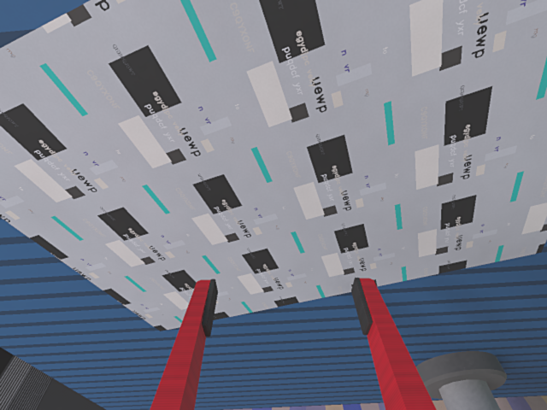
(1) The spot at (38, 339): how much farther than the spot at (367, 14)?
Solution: 0.157 metres
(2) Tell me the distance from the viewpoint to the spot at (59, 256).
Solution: 0.179 metres
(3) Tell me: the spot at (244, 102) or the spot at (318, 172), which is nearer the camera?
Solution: the spot at (244, 102)
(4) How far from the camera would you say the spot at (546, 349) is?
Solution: 0.292 metres
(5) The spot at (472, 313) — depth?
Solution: 0.238 metres
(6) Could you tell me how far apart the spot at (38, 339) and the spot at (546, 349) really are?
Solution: 0.503 metres
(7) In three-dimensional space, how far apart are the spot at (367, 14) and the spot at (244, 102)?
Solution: 0.054 metres
